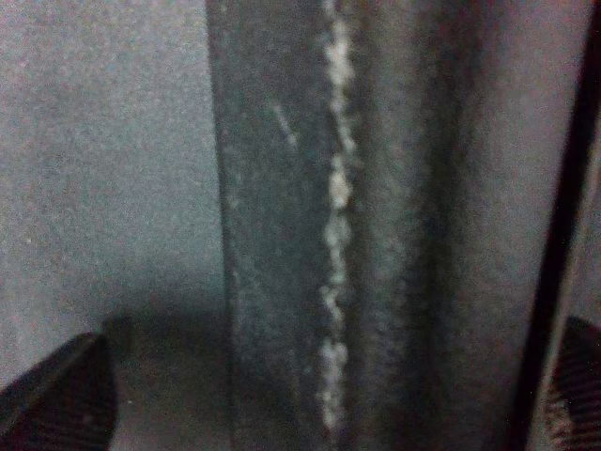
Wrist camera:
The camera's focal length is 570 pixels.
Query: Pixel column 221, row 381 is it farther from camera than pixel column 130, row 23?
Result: Yes.
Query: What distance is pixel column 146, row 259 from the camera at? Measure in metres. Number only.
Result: 0.124
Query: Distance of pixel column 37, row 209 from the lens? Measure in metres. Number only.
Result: 0.119
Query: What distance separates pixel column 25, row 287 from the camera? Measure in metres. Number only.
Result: 0.126
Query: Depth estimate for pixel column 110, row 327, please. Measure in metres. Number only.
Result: 0.130
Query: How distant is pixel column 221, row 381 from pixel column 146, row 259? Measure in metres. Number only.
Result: 0.035
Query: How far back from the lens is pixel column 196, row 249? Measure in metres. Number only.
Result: 0.124
